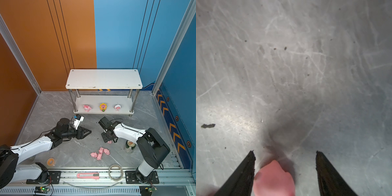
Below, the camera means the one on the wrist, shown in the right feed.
Operator: Break down the path from the hand to the small pig seen at (274, 179) into its three gripper-frame parts. Measure in cm. Digits only. Count right and up and forward as positive.
Robot: (-0.9, -2.4, -0.4)
